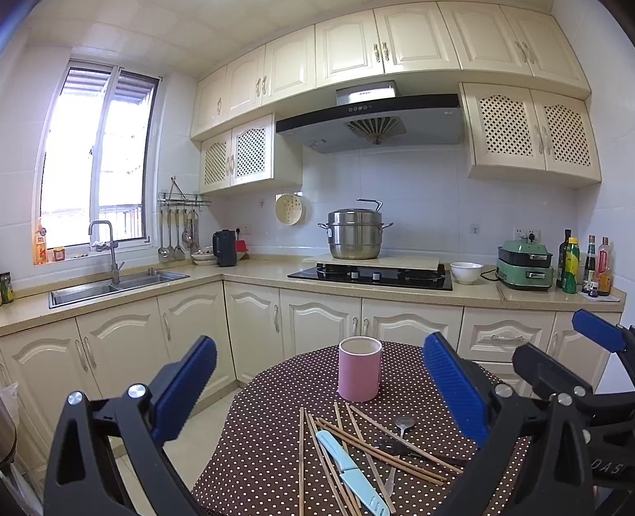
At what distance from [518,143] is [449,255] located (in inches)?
29.25

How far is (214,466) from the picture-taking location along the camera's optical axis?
0.268m

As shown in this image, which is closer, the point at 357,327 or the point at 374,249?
the point at 357,327

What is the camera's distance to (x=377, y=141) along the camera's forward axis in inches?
52.42

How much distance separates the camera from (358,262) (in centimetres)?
116.1

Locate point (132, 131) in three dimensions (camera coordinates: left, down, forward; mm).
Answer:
(1341, -932, 1319)

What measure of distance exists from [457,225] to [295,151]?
113.4cm

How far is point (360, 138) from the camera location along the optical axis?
130.2 cm

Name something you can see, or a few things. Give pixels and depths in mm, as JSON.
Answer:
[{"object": "pink cup", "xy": [359, 369], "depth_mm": 443}, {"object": "light blue sheathed knife", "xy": [352, 470], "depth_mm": 267}, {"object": "black hob", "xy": [371, 276], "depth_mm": 1123}, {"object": "round polka-dot table", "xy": [267, 435], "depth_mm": 358}, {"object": "steel steamer pot", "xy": [355, 234], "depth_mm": 1176}, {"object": "metal spoon", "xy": [404, 425], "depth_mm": 366}]

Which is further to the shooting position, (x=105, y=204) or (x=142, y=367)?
(x=105, y=204)

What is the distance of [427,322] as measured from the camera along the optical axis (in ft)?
2.952

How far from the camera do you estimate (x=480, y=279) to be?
1.048 meters

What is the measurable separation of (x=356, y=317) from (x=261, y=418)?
70.1 centimetres

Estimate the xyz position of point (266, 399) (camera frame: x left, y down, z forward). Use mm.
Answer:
(108, 294, 466)

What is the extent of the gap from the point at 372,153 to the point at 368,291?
918mm

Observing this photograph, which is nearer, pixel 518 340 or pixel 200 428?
pixel 518 340

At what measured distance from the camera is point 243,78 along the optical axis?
1390 mm

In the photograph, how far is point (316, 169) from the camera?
1642 mm
